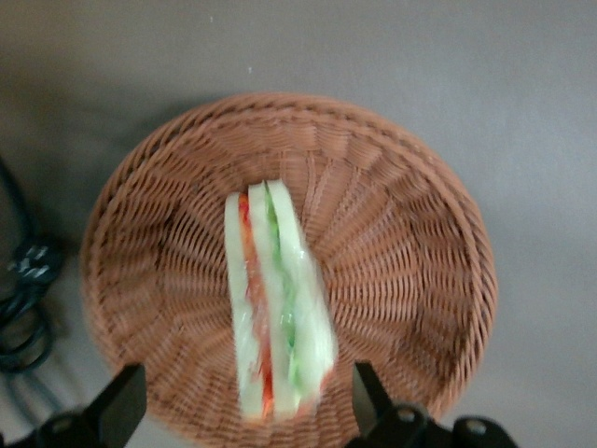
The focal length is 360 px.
Distance from camera to the basket at <411, 234>: does it exceed 40 centimeters?
Answer: No
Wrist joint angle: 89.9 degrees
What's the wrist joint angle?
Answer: 89.9 degrees
distance camera the sandwich at <275, 299>
I need it in cm. Reply in plain English.
Answer: In camera coordinates, the sandwich at <275, 299> has a depth of 20.8 centimeters.
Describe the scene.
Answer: A round, reddish-brown woven basket sits on a plain grey surface, with a wedge-shaped sandwich with red and green layers inside it. Two dark gripper fingers reach in from the bottom edge. Black cables lie on the left.
From where this photo was taken, how far away is the spot at pixel <347, 403> in cm? Reply in plain English.
Answer: The depth at the spot at pixel <347, 403> is 31.1 centimeters.
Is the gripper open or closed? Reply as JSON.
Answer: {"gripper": "open"}
Which is the more faraway one, the spot at pixel <42, 395> or the spot at pixel <96, 151>? Reply in plain English.
Answer: Ranking the spot at pixel <42, 395> and the spot at pixel <96, 151> by depth, the farther comes out as the spot at pixel <42, 395>.
